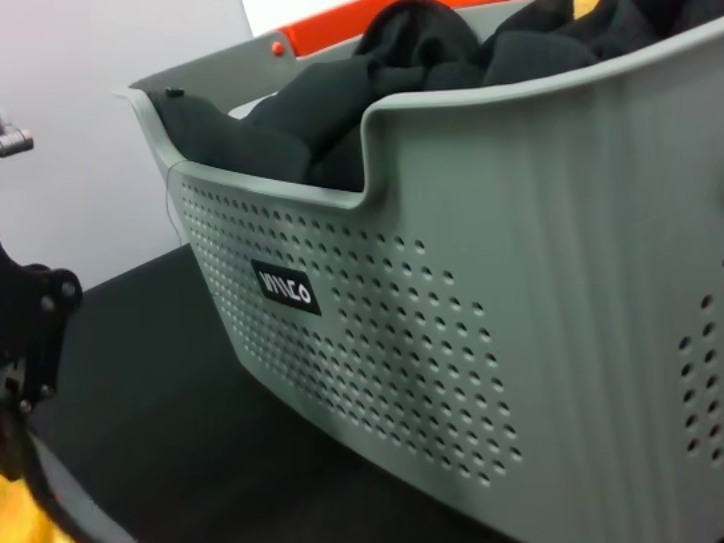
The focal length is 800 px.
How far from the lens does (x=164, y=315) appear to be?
696mm

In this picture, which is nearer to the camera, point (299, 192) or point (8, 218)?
point (299, 192)

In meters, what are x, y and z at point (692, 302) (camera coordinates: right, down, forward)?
(0.106, 0.010, 0.261)

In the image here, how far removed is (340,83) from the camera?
0.433 meters

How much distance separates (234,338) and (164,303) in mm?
210

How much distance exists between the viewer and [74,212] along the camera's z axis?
2.588 feet

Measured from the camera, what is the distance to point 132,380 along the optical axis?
596 millimetres

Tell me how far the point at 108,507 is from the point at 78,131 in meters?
0.436

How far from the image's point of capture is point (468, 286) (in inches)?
10.94

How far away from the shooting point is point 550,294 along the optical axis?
25.5 centimetres

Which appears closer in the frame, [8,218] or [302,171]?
[302,171]

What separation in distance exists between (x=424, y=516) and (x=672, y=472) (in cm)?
12.9

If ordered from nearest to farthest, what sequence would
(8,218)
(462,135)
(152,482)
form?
1. (462,135)
2. (152,482)
3. (8,218)

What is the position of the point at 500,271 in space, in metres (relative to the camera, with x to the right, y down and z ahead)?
(0.045, 0.000, 0.263)

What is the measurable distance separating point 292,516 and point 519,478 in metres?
0.139

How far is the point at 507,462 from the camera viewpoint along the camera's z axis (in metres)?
0.315

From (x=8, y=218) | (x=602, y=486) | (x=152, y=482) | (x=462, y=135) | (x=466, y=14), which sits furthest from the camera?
(x=8, y=218)

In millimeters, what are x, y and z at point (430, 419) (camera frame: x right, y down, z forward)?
(29, 63, 345)

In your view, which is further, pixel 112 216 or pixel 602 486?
pixel 112 216

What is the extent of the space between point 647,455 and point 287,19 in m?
0.648

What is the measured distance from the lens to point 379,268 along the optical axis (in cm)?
31.4

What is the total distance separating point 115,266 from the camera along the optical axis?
827mm
